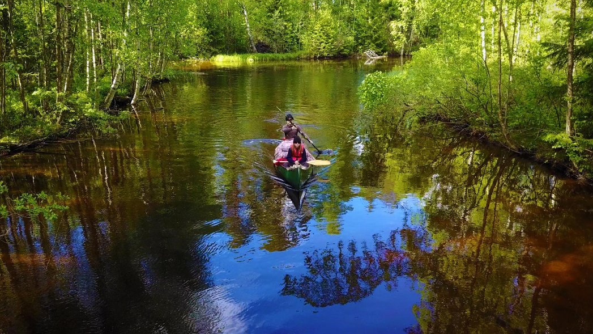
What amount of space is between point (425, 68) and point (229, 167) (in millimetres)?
10313

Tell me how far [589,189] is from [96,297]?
507 inches

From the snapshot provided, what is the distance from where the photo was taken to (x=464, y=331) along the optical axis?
6.45 meters

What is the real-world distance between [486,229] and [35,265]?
32.1ft

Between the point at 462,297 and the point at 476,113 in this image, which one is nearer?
the point at 462,297

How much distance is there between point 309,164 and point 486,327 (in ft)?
25.7

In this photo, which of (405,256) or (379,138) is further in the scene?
(379,138)

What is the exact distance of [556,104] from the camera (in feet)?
41.5

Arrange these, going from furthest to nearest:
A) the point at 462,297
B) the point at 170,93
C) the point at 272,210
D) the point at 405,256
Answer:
the point at 170,93 → the point at 272,210 → the point at 405,256 → the point at 462,297

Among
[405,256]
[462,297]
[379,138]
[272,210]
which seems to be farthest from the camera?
[379,138]

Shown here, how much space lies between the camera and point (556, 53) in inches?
446

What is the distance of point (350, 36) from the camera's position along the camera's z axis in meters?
61.6

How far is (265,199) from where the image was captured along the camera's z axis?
37.2 feet

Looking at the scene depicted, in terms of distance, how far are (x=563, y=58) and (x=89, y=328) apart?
13.1 meters

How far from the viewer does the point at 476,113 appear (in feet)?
55.2

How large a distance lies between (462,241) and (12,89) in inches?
688

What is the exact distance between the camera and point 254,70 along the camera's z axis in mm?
46141

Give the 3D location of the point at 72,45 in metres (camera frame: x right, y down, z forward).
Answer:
(-8.84, -4.79, 15.83)

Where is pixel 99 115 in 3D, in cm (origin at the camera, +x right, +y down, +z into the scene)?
(-813, -211, 1663)

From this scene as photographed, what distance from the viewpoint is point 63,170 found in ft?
43.3

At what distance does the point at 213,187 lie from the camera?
12099mm

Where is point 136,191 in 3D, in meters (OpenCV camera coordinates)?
(-4.64, 0.70, 11.67)
